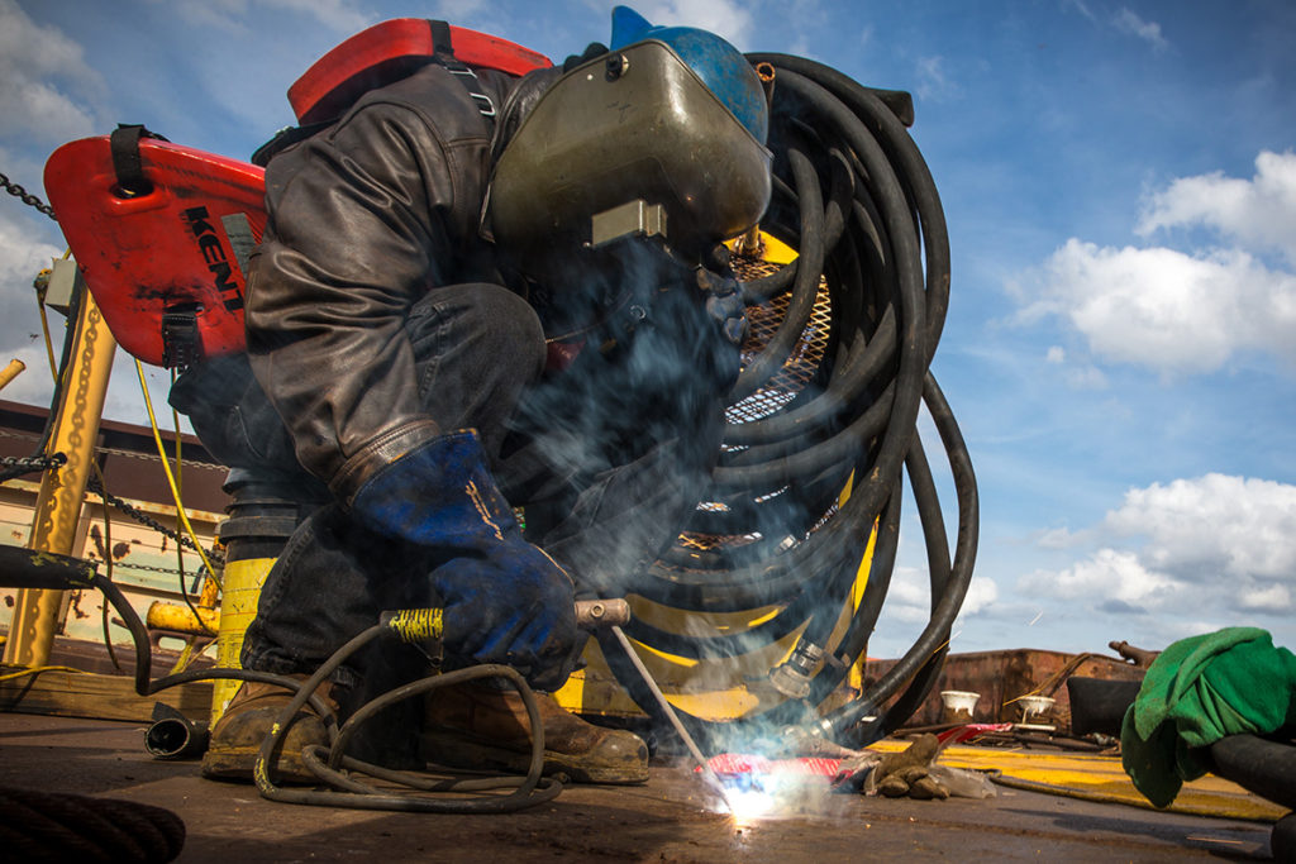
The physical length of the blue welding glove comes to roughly 32 cm.
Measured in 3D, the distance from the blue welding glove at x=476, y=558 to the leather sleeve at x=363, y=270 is 40 cm.
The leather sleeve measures 24 cm across.
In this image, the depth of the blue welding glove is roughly 124 cm.
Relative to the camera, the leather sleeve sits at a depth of 132 cm.
